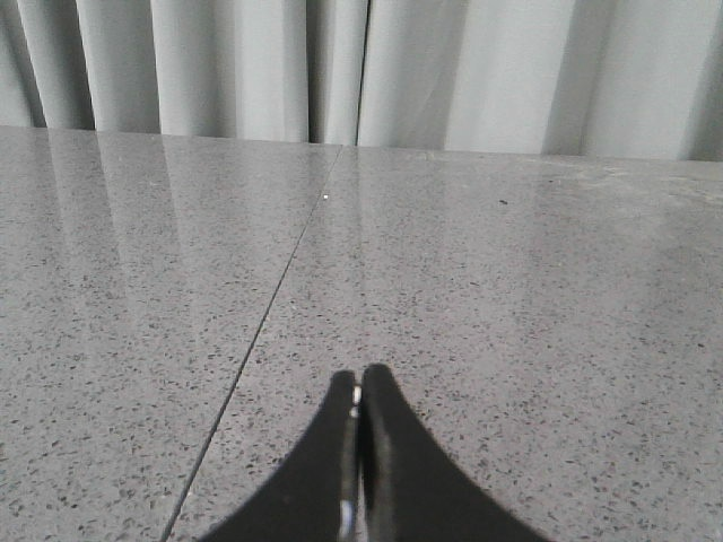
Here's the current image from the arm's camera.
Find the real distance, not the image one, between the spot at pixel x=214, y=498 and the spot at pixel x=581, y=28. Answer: About 638 mm, straight-line.
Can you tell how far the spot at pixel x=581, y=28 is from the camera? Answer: It's 640 mm away.
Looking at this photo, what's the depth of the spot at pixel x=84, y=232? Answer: It's about 413 mm away.
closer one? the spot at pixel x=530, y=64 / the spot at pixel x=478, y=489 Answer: That's the spot at pixel x=478, y=489.
